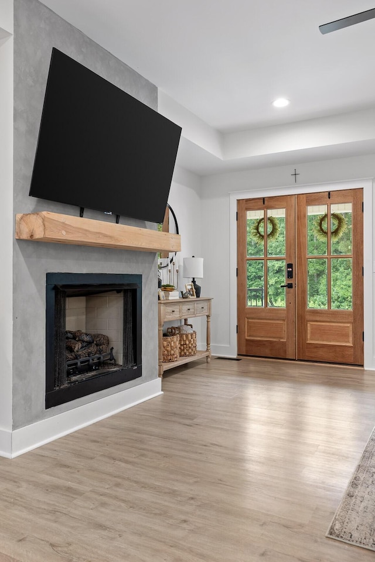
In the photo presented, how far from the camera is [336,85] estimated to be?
12.6ft

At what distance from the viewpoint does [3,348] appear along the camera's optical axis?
248 cm

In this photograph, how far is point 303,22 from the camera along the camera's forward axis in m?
2.92

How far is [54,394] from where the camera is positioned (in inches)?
107

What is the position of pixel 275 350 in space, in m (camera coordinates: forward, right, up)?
(5.44, 1.07, -0.85)

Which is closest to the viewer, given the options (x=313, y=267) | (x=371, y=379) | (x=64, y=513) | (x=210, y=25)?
(x=64, y=513)

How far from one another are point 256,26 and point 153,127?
38.8 inches

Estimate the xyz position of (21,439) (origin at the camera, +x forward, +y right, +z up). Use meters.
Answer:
(2.47, -0.93, -0.88)

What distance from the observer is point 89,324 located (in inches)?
141

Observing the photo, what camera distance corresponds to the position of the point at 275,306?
5434 millimetres

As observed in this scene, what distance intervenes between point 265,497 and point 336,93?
352cm

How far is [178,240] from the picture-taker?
12.2 ft

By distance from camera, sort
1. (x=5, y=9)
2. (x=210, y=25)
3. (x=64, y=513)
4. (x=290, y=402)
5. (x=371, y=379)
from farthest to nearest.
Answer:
(x=371, y=379) > (x=290, y=402) > (x=210, y=25) > (x=5, y=9) > (x=64, y=513)

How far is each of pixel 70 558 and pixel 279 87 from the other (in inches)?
148

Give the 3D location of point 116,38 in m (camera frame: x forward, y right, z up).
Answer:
(3.08, -0.49, 1.69)

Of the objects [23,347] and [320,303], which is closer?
[23,347]

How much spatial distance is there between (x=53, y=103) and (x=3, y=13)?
1.64ft

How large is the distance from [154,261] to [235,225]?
85.3 inches

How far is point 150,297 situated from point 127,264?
0.43m

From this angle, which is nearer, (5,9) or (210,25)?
(5,9)

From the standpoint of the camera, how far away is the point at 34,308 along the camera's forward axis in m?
2.59

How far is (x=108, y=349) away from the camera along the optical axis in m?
3.52

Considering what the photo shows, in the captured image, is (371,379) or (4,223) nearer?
(4,223)
